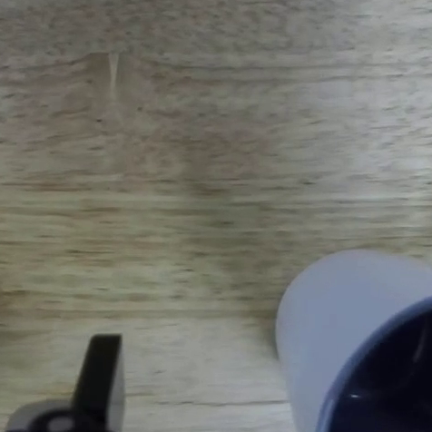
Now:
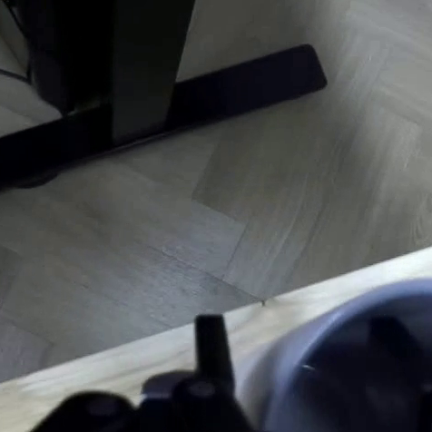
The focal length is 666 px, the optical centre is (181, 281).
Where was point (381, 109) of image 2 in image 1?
out of view
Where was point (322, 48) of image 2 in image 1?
out of view
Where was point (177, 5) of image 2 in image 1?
out of view
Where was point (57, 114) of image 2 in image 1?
out of view
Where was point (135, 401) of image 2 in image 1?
on the gripper
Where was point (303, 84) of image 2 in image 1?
out of view
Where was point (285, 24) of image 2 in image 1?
out of view
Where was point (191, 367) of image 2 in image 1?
on the gripper
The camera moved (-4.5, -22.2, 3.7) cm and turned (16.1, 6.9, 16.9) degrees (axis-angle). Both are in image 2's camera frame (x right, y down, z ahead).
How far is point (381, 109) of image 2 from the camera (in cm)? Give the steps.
Match in image 1: out of view, so can't triangulate
Depth by eye ≈ 104.2 cm
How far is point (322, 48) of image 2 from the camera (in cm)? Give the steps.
Match in image 1: out of view, so can't triangulate
Depth by eye ≈ 104.3 cm
